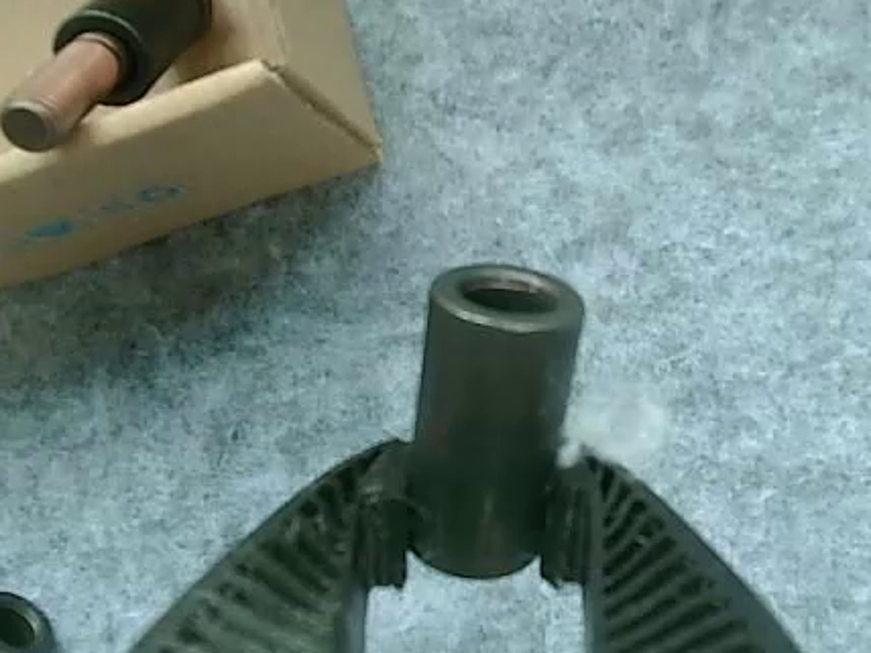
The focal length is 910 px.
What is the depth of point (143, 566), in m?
0.194
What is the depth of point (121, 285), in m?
0.203
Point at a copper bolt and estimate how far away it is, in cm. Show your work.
Position in the image: (39, 112)
Edge pixels: (38, 67), (84, 113)
Size in the image = sqrt((84 - 38)^2 + (113 - 67)^2) = 65 px
Physical size: about 1.0 cm
Distance from the camera = focal length * physical size / size in the image = 910 * 1.0 / 65 = 14.0 cm
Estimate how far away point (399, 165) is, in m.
0.194
